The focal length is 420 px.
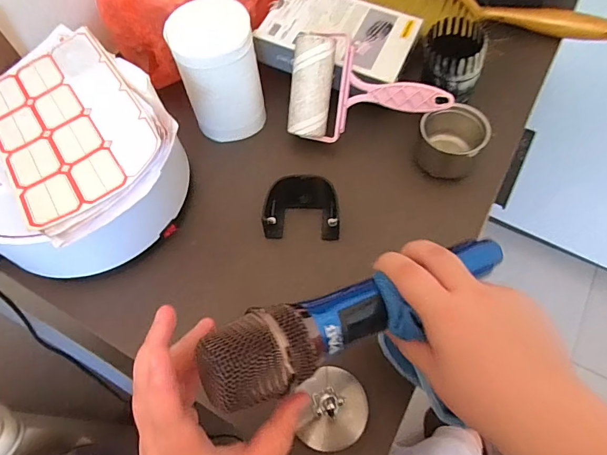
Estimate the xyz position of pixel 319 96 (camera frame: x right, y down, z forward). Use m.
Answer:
(0.017, -0.138, 0.443)

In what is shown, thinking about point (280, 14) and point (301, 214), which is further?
point (280, 14)

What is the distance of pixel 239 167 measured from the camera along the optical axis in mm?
461

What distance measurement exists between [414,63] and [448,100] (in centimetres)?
9.9

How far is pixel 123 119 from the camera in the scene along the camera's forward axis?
1.171 ft

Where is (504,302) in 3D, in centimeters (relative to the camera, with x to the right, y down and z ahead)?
(11.7, 4.4, 24.4)

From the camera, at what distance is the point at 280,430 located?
0.25 metres

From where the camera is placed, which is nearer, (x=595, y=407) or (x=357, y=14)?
(x=595, y=407)

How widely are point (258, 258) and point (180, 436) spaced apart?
22.3cm

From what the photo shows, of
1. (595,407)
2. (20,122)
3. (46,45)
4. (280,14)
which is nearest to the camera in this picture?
(595,407)

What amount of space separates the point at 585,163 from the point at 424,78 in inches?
43.18

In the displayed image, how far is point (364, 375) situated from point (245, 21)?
343 mm

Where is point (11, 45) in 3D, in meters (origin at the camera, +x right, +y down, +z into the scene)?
(-0.308, -0.192, 0.443)

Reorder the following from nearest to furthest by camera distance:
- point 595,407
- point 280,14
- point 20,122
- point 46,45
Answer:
1. point 595,407
2. point 20,122
3. point 46,45
4. point 280,14

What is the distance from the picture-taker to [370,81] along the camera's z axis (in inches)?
18.01

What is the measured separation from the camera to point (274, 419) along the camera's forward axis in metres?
0.25

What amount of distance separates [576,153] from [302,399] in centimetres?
134.0

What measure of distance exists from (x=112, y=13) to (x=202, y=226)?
0.28 metres

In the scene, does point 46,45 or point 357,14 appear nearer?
point 46,45

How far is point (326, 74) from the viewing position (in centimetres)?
43.9

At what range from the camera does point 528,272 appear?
4.183 feet

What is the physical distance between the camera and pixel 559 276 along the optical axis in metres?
1.21

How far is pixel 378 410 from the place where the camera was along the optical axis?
342 millimetres
